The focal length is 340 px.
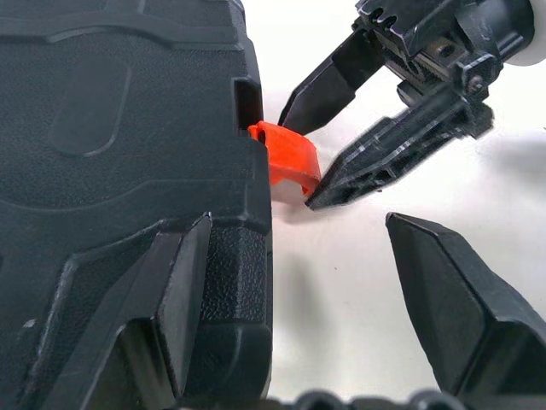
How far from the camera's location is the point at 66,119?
0.125m

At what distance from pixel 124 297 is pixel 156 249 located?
0.051 ft

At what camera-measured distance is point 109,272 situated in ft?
0.309

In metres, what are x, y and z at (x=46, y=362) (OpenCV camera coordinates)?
(-0.054, 0.038, 0.081)

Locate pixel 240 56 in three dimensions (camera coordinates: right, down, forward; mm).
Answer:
(-14, -68, 151)

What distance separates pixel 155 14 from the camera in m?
0.161

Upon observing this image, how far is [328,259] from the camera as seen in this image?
16.0 cm

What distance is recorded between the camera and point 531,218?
0.192 meters

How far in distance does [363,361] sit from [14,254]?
12.8 cm

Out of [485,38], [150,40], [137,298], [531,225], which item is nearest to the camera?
[137,298]

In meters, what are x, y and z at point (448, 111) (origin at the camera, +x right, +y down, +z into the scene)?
(0.066, -0.036, 0.124)

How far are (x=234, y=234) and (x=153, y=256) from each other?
1.22 inches

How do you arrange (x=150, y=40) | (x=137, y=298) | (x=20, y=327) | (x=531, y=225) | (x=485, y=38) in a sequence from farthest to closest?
1. (x=531, y=225)
2. (x=150, y=40)
3. (x=485, y=38)
4. (x=20, y=327)
5. (x=137, y=298)

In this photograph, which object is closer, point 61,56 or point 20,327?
point 20,327

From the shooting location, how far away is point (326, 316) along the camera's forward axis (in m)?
0.146

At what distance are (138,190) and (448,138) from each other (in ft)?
0.390

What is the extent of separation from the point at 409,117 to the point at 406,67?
0.034 metres

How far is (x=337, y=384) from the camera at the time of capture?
13.0 cm

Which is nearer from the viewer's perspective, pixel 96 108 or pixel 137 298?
pixel 137 298

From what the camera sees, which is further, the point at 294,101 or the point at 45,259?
the point at 294,101

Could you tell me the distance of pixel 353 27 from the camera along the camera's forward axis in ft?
0.570

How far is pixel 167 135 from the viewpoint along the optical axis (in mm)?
124

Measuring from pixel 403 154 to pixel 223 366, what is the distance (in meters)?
0.100
